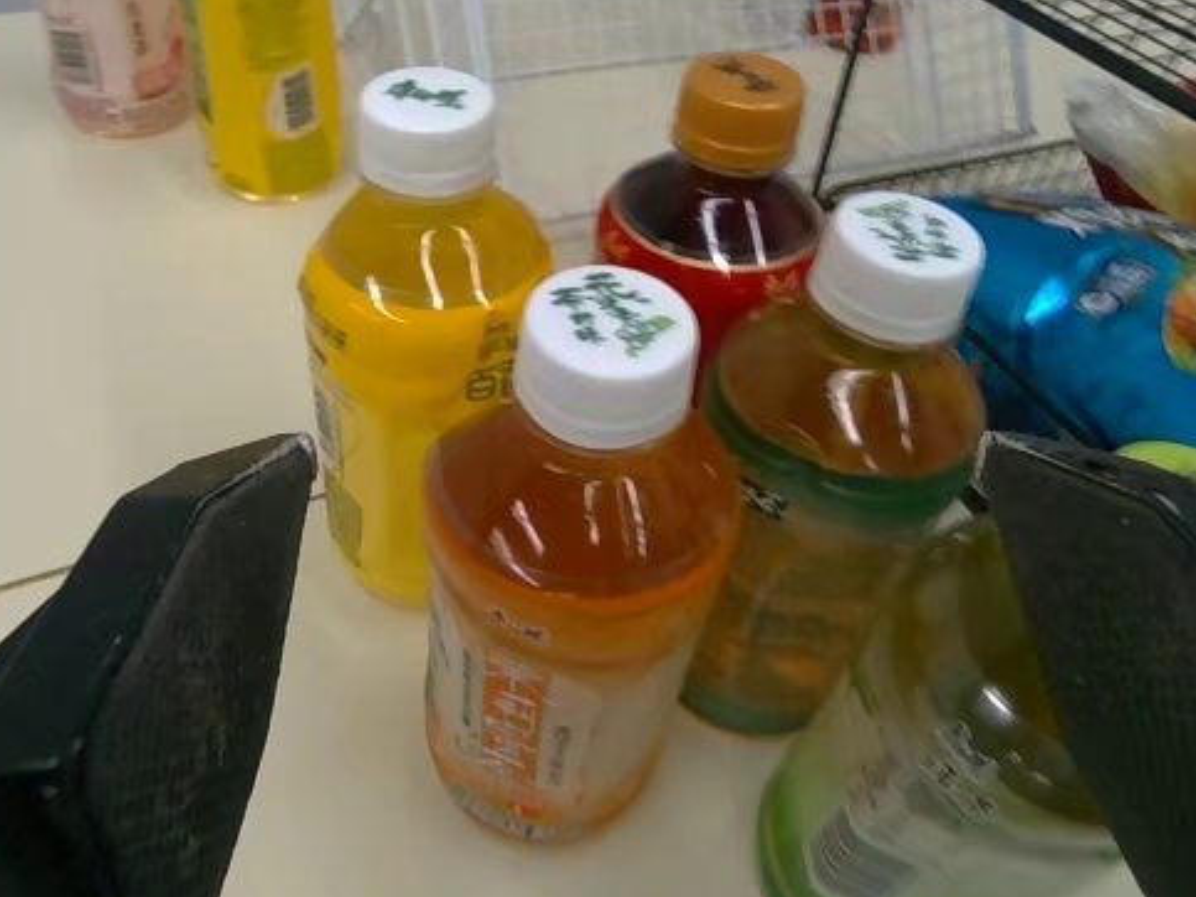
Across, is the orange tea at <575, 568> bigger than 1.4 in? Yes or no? Yes
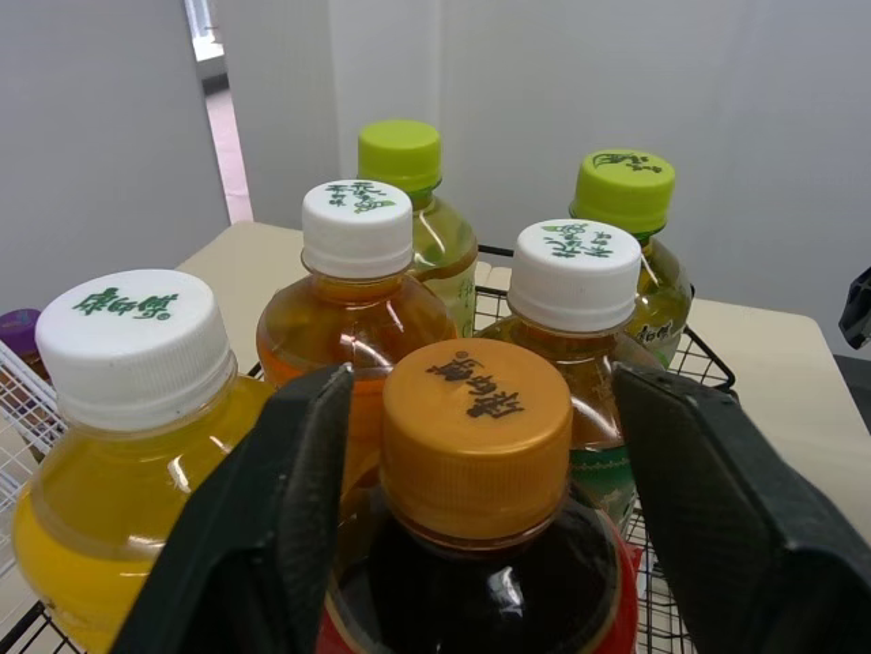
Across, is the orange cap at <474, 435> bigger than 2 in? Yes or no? No
